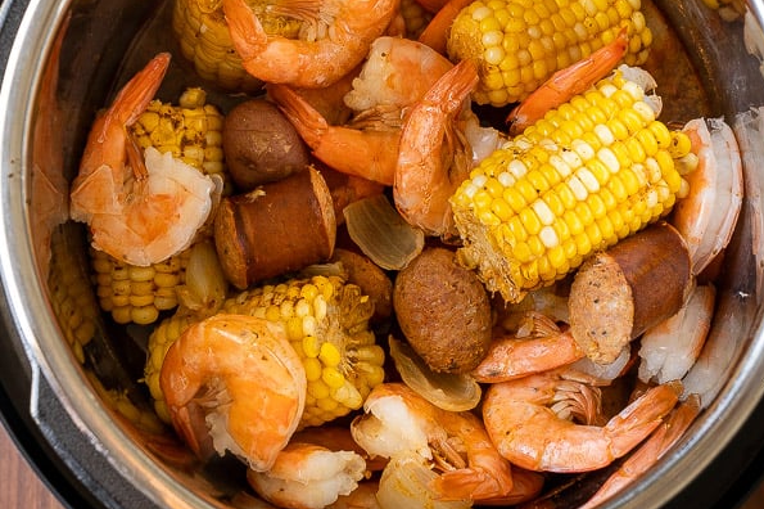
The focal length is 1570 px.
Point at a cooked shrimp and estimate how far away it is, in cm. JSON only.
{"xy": [139, 184], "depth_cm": 53.2}
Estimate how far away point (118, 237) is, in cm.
52.9
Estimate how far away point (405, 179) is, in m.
0.545
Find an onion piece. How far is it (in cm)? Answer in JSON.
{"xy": [434, 381], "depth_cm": 54.8}
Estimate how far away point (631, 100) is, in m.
0.542
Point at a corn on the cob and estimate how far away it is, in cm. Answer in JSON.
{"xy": [568, 189], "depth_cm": 52.9}
